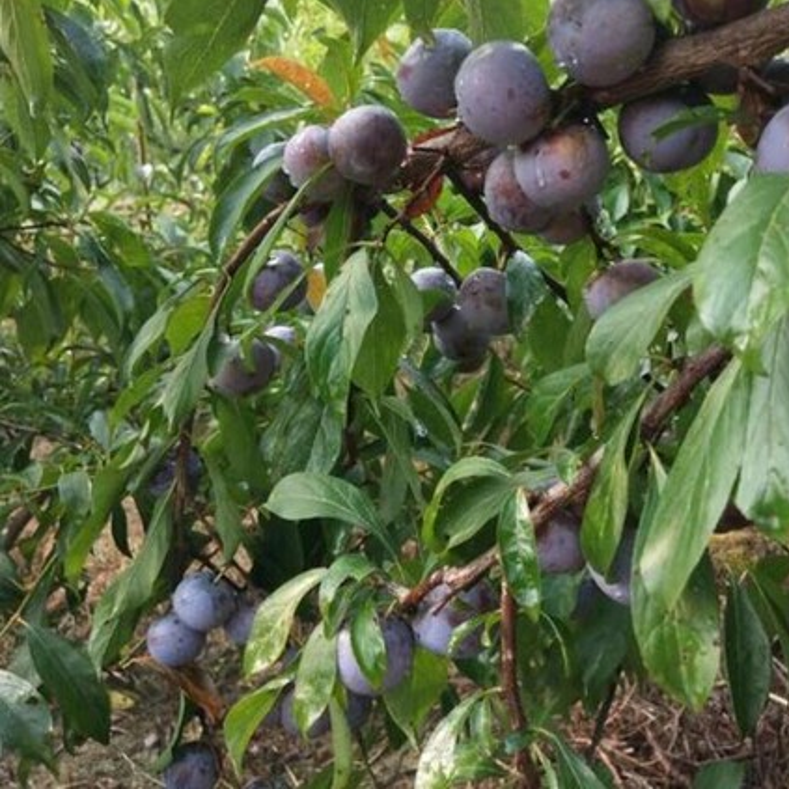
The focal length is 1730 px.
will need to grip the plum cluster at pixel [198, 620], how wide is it It measures about 0.066 m.
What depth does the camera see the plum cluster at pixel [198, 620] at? 1.022 m.
